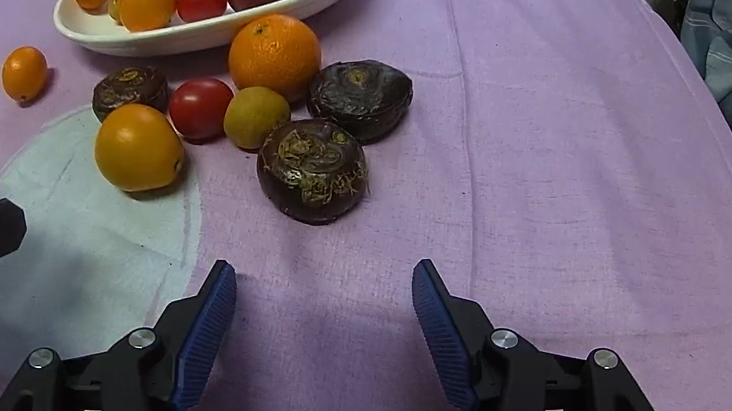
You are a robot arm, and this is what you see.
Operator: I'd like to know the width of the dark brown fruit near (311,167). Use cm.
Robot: Probably around 4.2 cm.
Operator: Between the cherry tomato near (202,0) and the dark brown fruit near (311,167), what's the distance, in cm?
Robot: Around 13.6 cm.
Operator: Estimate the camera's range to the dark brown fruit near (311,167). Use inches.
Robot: 5.2 in.
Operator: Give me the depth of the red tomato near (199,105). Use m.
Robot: Roughly 0.152 m.
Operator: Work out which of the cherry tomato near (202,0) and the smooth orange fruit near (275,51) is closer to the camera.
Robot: The smooth orange fruit, it seems.
